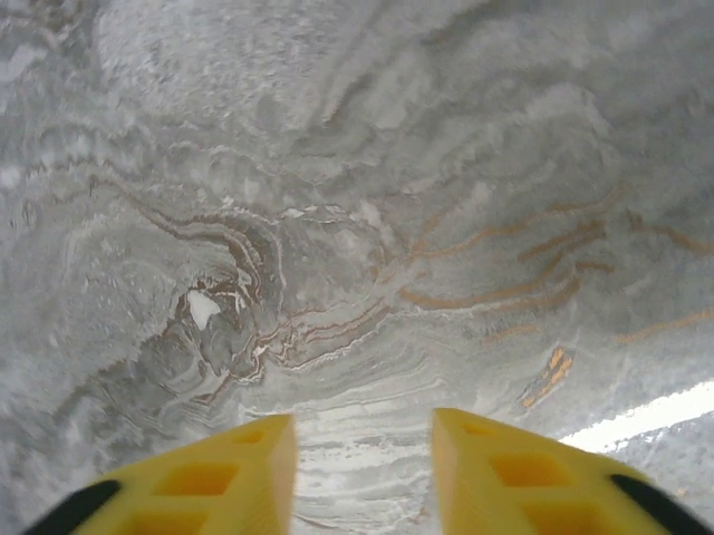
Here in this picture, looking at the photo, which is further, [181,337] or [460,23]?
[181,337]

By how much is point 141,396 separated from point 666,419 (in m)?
0.258

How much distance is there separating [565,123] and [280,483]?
0.102 m

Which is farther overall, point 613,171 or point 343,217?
point 343,217

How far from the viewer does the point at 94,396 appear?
294 mm

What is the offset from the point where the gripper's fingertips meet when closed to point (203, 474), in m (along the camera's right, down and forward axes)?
(-0.027, -0.001, -0.021)

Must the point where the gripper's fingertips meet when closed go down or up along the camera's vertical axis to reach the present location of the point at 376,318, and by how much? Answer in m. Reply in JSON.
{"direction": "up", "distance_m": 0.018}

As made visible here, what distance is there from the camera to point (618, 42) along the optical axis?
0.094 metres

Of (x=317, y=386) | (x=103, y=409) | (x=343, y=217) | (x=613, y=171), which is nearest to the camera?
(x=613, y=171)

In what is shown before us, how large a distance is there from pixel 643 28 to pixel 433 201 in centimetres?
6.1

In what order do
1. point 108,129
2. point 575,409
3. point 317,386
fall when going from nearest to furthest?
1. point 575,409
2. point 317,386
3. point 108,129

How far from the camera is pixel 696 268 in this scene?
0.322 ft

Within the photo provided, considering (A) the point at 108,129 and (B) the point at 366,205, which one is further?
(A) the point at 108,129

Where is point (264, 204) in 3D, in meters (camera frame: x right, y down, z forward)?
(-0.035, -0.024, 0.163)

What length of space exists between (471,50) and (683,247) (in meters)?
0.069

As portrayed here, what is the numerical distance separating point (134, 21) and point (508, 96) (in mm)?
154

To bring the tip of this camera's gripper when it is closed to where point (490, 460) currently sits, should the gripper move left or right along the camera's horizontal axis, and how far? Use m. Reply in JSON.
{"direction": "right", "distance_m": 0.020}

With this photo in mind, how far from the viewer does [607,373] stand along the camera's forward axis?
114mm

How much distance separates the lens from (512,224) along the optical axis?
0.384ft

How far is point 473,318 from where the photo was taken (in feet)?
0.429

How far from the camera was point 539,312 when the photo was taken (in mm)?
120

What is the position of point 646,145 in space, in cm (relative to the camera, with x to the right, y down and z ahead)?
(6.5, -2.8, 9.7)

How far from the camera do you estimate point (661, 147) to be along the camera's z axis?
96 millimetres

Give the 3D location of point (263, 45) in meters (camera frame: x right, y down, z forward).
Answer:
(-0.031, -0.074, 0.144)

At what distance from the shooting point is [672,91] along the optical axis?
9.2 cm

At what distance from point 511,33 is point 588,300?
0.228 feet

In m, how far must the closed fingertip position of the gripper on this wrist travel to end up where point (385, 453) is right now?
0.080
